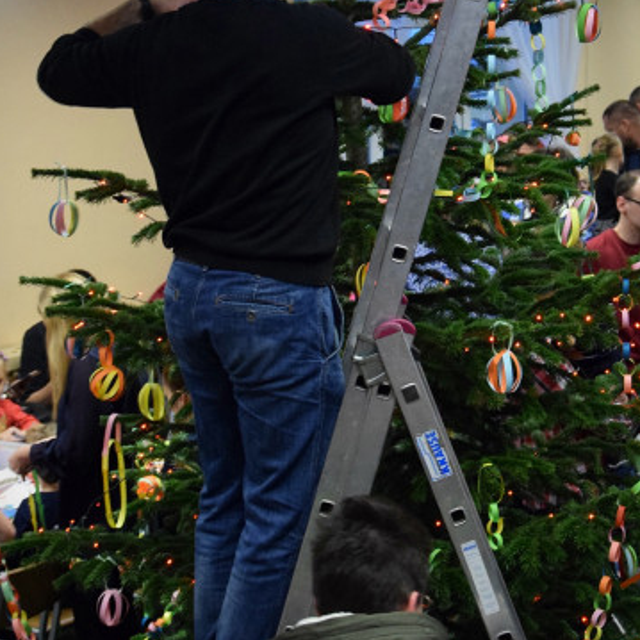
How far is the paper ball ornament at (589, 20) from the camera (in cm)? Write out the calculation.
Endpoints: (587, 1), (587, 44)
True span: about 10.2 cm
Span in pixels = 44 - 1 = 43 px
Focal length: about 1410 px
Distance = focal length * true span / span in pixels = 1410 * 10.2 / 43 = 334.5 cm
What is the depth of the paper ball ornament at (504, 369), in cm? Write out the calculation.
Endpoints: (504, 347), (504, 396)
True span: about 9.7 cm
Span in pixels = 396 - 347 = 49 px
Distance = focal length * true span / span in pixels = 1410 * 9.7 / 49 = 279.1 cm
